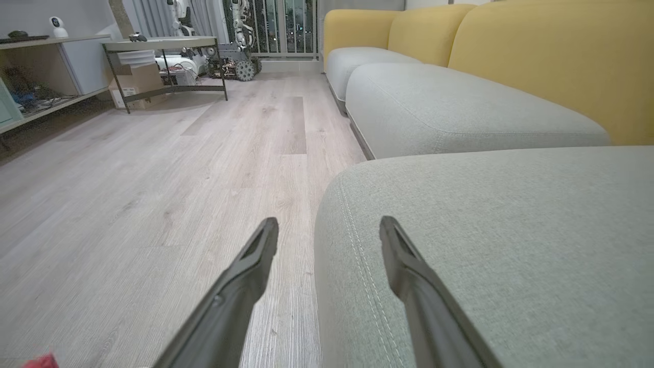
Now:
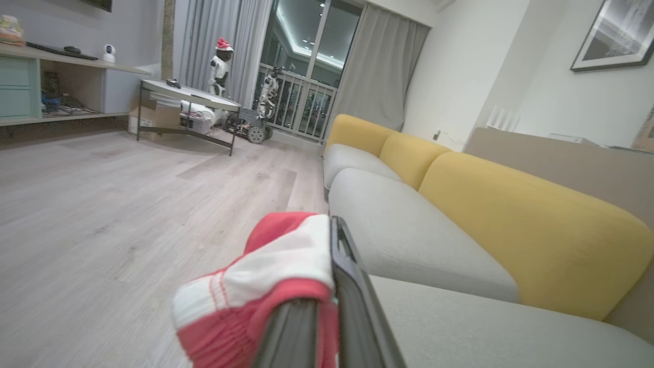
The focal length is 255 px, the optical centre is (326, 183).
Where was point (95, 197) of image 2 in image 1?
[111, 177]
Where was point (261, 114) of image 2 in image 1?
[242, 44]
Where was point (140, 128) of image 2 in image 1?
[125, 99]
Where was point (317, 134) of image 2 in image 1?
[308, 50]
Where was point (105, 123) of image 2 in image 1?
[91, 107]
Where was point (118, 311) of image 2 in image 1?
[177, 273]
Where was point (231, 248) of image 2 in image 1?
[264, 186]
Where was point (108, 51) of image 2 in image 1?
[56, 24]
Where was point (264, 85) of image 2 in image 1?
[233, 6]
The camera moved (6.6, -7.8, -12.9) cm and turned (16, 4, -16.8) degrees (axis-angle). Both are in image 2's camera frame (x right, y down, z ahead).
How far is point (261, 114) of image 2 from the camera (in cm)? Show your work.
Match in image 1: (242, 44)
Lens distortion: small
With the camera's turn undone = (242, 44) rotated by (-16, -4, 16.8) degrees = (263, 105)
Parallax in y = 105 - 114 = -9 px, too small to triangulate
Depth ~ 321.1 cm
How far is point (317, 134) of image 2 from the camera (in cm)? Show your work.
Match in image 1: (308, 50)
Lens distortion: small
With the camera's turn undone = (308, 50) rotated by (-16, -4, 16.8) degrees = (319, 128)
Parallax in y = 128 - 134 = -6 px, too small to triangulate
Depth ~ 401.2 cm
